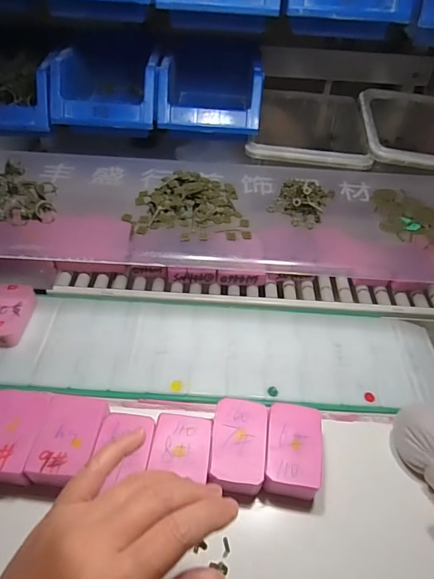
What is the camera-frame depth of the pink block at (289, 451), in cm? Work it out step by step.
Edge pixels: (297, 405), (290, 497)
Physical size parallel to the image plane: about 8.0 cm
Size in the image = sqrt((297 - 290)^2 + (497 - 405)^2) = 92 px
Focal length: about 400 px
Depth = focal length * physical size / size in the image = 400 * 8.0 / 92 = 34.8 cm
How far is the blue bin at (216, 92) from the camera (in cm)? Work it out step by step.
Edge pixels: (156, 88), (263, 88)
Physical size parallel to the image plane: about 14.2 cm
Size in the image = 263 - 156 = 107 px
Depth = focal length * physical size / size in the image = 400 * 14.2 / 107 = 53.1 cm
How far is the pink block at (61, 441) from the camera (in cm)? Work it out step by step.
Edge pixels: (83, 397), (47, 484)
Physical size parallel to the image plane: about 8.1 cm
Size in the image = sqrt((83 - 47)^2 + (484 - 397)^2) = 94 px
Depth = focal length * physical size / size in the image = 400 * 8.1 / 94 = 34.5 cm
